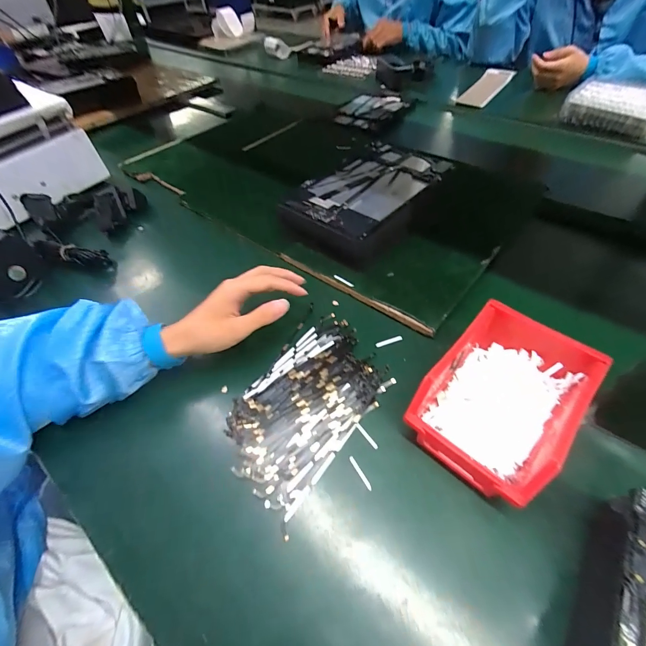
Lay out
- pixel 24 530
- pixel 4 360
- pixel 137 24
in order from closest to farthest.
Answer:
pixel 4 360
pixel 24 530
pixel 137 24

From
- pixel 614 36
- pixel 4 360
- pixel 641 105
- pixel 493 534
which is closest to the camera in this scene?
pixel 493 534

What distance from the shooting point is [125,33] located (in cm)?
140.5

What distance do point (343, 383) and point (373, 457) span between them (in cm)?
7.7

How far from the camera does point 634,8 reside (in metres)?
0.848

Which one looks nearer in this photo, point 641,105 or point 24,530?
point 24,530

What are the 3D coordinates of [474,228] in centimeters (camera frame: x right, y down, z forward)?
(26.4, -16.4, 58.9)

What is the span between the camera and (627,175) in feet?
2.198

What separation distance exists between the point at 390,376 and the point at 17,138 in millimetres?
667

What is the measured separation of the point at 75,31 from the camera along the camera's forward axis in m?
1.337

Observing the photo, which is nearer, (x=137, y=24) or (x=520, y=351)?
(x=520, y=351)

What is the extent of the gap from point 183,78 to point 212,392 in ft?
3.507

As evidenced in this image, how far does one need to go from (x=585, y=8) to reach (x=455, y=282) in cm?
111.9

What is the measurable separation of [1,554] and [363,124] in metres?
0.921

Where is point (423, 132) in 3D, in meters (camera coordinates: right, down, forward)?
(0.225, -0.424, 0.756)

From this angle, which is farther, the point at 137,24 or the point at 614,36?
the point at 137,24

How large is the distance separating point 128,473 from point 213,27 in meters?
1.529

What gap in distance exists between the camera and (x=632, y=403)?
0.288 meters

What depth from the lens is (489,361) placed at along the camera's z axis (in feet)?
1.113

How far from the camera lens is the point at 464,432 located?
30.3 centimetres

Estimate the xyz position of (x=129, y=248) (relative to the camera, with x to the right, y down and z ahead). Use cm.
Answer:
(-34.7, -13.4, 60.7)

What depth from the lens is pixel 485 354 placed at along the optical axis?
346 mm

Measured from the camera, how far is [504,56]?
3.515 feet
